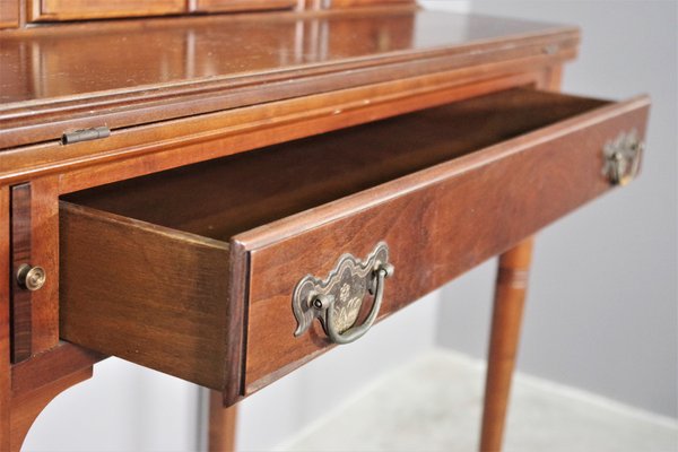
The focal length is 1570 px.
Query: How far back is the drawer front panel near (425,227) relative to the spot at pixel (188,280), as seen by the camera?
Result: 0.20 m
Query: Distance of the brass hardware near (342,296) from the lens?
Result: 1.26 m
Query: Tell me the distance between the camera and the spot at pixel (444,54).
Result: 1.61 m
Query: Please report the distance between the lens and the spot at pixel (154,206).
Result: 1.37 m
